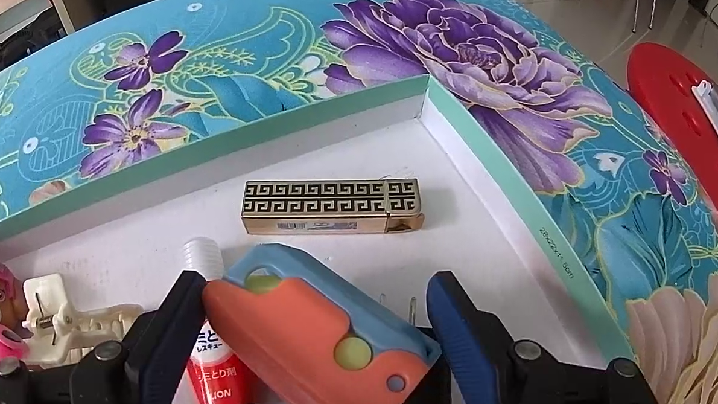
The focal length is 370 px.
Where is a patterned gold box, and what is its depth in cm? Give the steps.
Position in the image: (297, 205)
Edge pixels: (242, 208), (420, 205)
Size in the image = sqrt((420 - 242)**2 + (208 - 205)**2) = 178 px
Physical size ~ 8.0 cm
Distance from the camera = focal length * physical size / size in the image = 370 * 8.0 / 178 = 16.6 cm
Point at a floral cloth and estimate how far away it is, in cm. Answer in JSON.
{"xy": [183, 69], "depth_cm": 24.5}
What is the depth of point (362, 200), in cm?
16.3
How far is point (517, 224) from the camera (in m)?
0.157
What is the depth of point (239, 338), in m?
0.099
